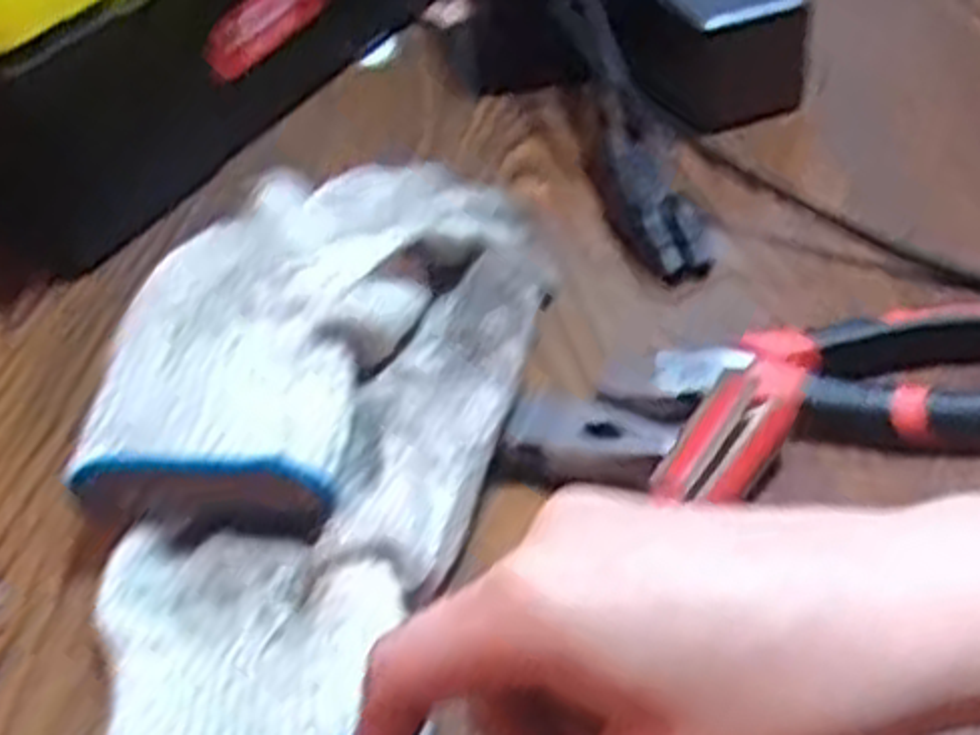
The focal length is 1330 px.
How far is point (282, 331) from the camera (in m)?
0.390
